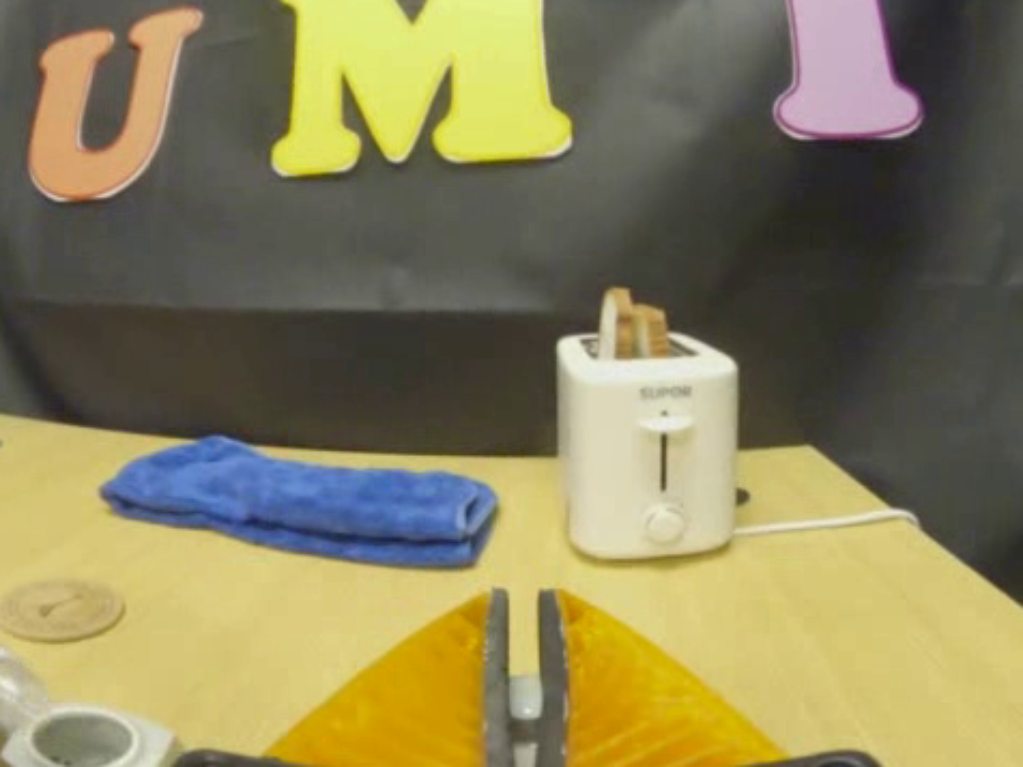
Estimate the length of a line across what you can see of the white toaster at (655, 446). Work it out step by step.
Real span ≈ 12.8 cm
Edges: (559, 446), (736, 446)
Span in pixels = 736 − 559 = 177 px
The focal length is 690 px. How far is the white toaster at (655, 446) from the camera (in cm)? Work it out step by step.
Distance = focal length × real span / span in pixels = 690 × 12.8 / 177 = 49.9 cm
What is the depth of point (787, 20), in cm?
63.7
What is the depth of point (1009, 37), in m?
0.58
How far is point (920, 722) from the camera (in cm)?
22.8
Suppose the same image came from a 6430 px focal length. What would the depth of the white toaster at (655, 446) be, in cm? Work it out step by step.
Distance = focal length × real span / span in pixels = 6430 × 12.8 / 177 = 465.0 cm
